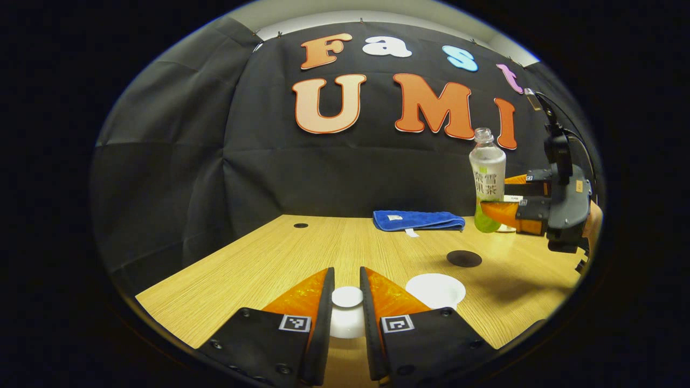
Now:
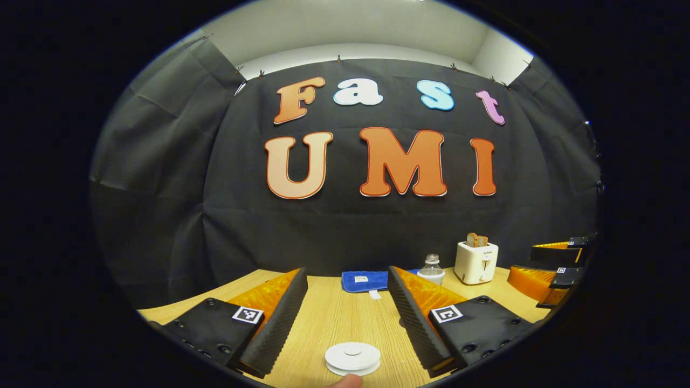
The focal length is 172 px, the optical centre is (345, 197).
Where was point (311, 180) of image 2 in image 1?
[344, 114]
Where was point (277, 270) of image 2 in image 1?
[304, 213]
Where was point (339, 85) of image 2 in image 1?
[367, 40]
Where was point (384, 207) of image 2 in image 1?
[418, 144]
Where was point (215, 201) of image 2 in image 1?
[237, 145]
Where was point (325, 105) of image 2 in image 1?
[355, 54]
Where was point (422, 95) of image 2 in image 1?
[448, 56]
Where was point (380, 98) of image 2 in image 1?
[409, 53]
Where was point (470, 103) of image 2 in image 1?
[492, 71]
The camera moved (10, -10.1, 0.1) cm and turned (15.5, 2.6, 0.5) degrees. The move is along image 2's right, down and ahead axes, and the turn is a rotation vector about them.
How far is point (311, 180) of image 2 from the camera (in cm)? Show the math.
In image 1: (344, 114)
Lens distortion: too large to triangulate
Depth by eye ≈ 65.5 cm
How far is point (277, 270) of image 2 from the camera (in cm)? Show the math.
In image 1: (304, 213)
Lens distortion: too large to triangulate
Depth by eye ≈ 66.2 cm
